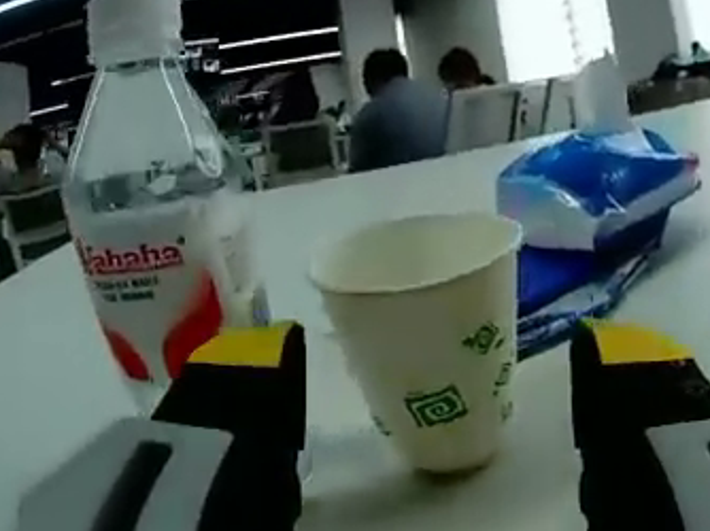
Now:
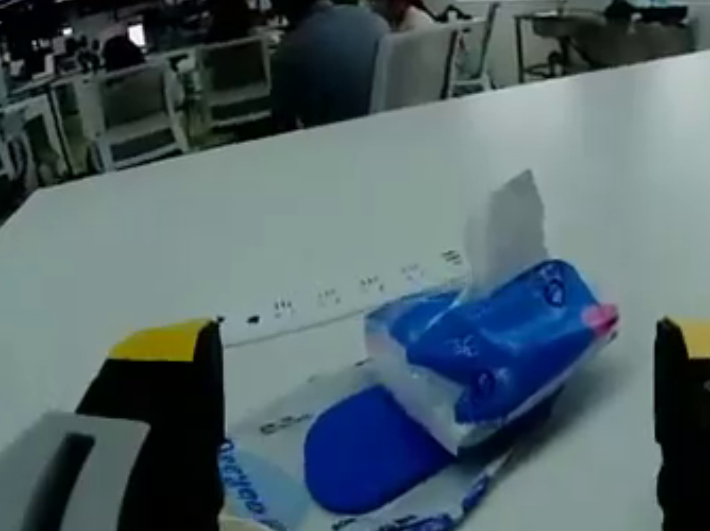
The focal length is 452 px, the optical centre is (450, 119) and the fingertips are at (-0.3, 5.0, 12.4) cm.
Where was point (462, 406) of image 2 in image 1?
[590, 207]
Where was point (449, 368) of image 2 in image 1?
[578, 179]
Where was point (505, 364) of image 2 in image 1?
[622, 166]
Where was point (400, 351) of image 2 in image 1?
[534, 179]
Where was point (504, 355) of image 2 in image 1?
[621, 158]
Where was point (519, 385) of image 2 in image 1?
[635, 185]
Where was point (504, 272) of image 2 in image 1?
[605, 124]
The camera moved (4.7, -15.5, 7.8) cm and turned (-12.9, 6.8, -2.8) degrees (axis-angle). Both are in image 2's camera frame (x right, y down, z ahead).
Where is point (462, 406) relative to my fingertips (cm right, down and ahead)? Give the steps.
In image 1: (590, 207)
Lens distortion: too large to triangulate
Estimated depth ~ 20.0 cm
Right of the camera ~ 0.6 cm
Down from the camera ~ 14.9 cm
From the fingertips = (right, down, depth) - fingertips = (0.6, 14.9, 20.0) - (-0.3, 5.0, 12.4) = (0.9, 9.9, 7.6) cm
Between the fingers? no
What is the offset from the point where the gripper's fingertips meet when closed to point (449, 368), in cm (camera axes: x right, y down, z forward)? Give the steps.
In image 1: (578, 179)
Lens distortion: too large to triangulate
Estimated depth ~ 21.2 cm
Right of the camera ~ 0.0 cm
Down from the camera ~ 13.1 cm
From the fingertips = (right, down, depth) - fingertips = (0.0, 13.1, 21.2) - (-0.3, 5.0, 12.4) = (0.3, 8.1, 8.8) cm
Between the fingers? no
